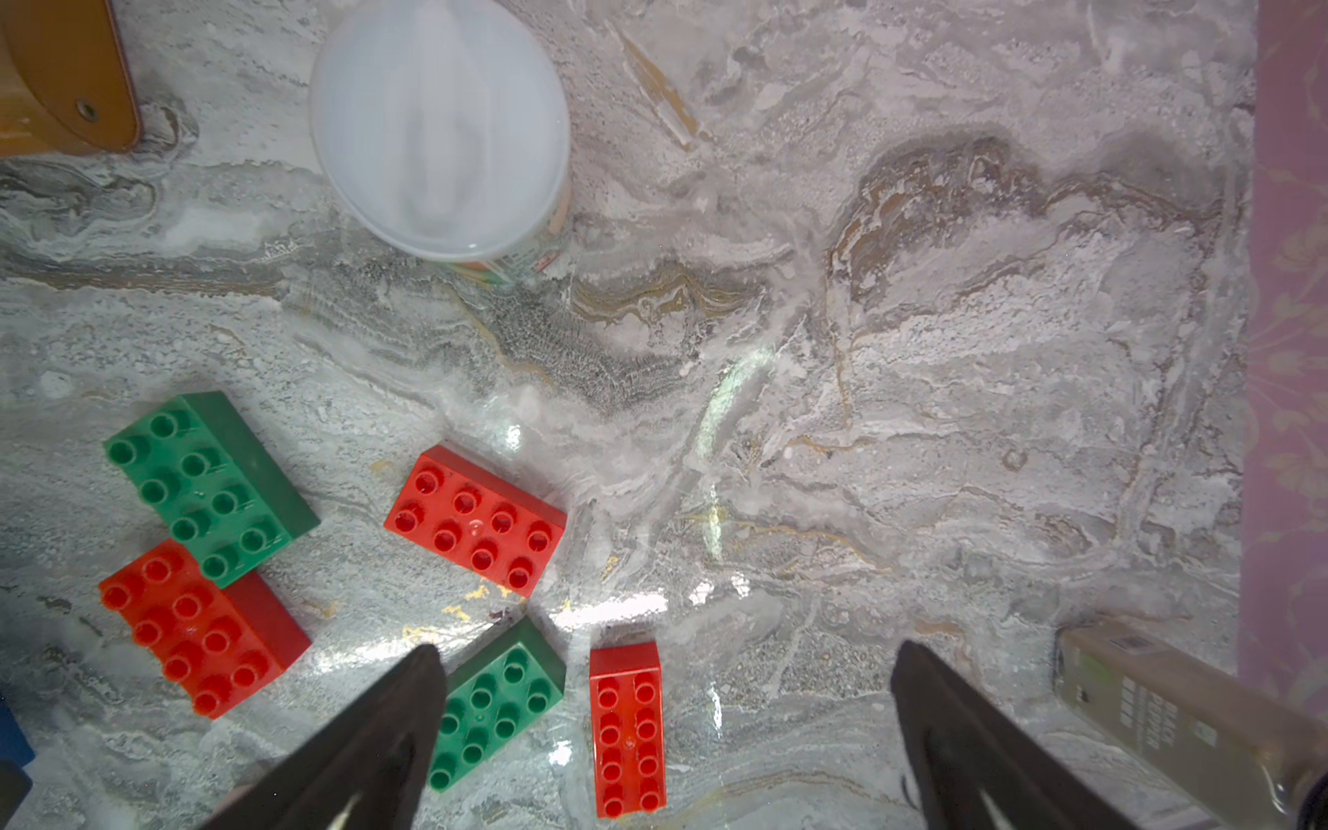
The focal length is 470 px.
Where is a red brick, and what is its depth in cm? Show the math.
Position in the image: (475, 520)
Edges: (405, 483), (551, 558)
Apparent size = √((551 − 405)² + (558 − 483)²) = 164 px
Physical size ≈ 6.4 cm
Distance from the camera = focal length × physical size / apparent size = 470 × 6.4 / 164 = 18.3 cm
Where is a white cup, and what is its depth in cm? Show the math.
Position in the image: (437, 122)
Edges: (312, 142), (571, 142)
Apparent size = 571 − 312 = 259 px
Physical size ≈ 6.7 cm
Distance from the camera = focal length × physical size / apparent size = 470 × 6.7 / 259 = 12.2 cm
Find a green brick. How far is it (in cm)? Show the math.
Position in the image: (496, 700)
Edges: (455, 671), (509, 740)
Apparent size = √((509 − 455)² + (740 − 671)²) = 88 px
Physical size ≈ 3.5 cm
Distance from the camera = focal length × physical size / apparent size = 470 × 3.5 / 88 = 18.7 cm
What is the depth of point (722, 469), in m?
0.22
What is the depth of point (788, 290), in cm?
21.9
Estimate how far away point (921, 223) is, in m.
0.23
